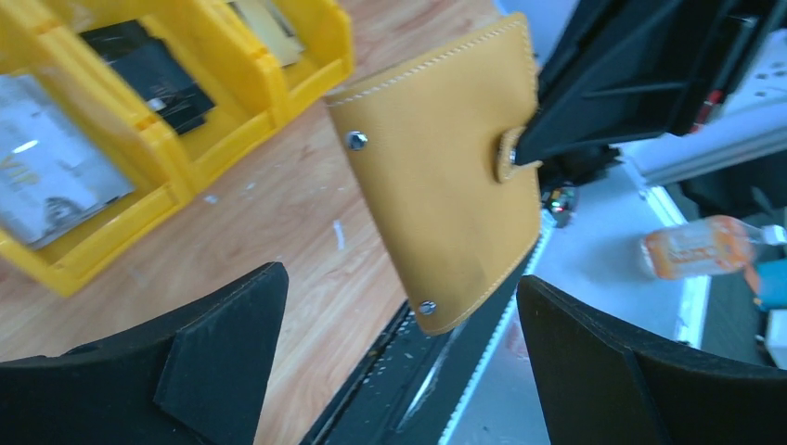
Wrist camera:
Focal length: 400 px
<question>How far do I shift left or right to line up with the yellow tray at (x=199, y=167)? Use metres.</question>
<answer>0.176 to the left</answer>
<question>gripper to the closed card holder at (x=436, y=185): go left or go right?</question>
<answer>right</answer>
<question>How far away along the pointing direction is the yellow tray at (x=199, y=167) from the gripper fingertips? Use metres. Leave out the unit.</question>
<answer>0.175</answer>
